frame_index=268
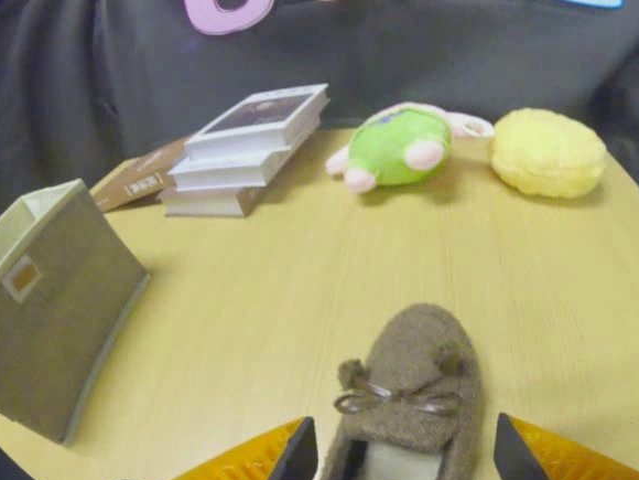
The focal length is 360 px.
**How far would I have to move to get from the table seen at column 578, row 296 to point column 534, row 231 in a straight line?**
11.2 cm

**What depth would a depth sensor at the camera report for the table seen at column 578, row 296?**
27.8 cm

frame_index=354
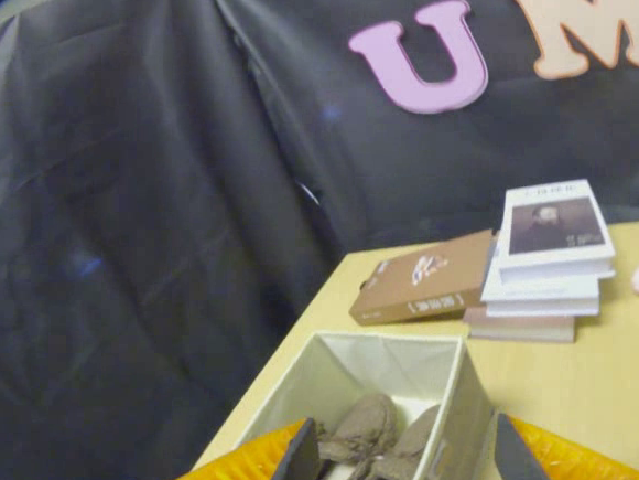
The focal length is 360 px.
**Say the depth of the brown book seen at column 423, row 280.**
60.0 cm

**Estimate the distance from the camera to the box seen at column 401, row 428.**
38.9 cm

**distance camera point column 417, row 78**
79.2 cm

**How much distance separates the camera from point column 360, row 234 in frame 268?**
42.6 cm

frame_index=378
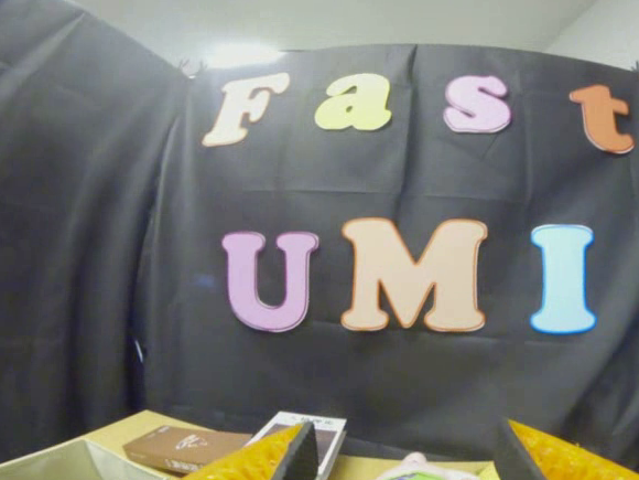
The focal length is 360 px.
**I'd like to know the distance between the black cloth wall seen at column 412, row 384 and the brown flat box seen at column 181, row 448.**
60.0 cm

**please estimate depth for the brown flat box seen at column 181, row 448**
60.1 cm

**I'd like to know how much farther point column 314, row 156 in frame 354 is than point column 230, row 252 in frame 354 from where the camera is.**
14.5 cm

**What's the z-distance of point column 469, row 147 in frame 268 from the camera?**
55.6 cm

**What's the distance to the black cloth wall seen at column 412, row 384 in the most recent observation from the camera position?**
83.3 cm

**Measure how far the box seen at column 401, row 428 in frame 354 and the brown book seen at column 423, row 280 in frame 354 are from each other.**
29.8 cm

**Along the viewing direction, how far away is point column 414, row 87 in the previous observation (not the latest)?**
81.0 cm

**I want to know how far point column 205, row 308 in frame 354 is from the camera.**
82.2 cm

